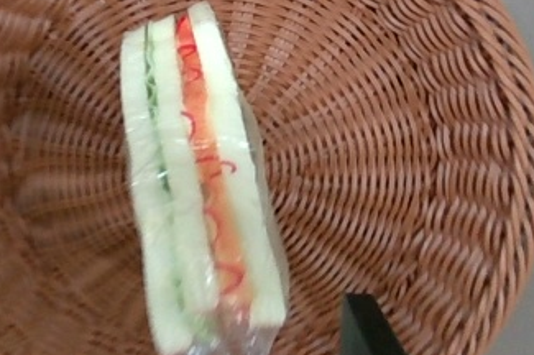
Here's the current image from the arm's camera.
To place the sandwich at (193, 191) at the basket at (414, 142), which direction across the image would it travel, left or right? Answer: Right.
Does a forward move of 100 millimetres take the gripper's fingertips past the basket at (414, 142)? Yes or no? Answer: No.
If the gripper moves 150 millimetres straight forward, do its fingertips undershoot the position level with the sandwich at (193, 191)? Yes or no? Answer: No.
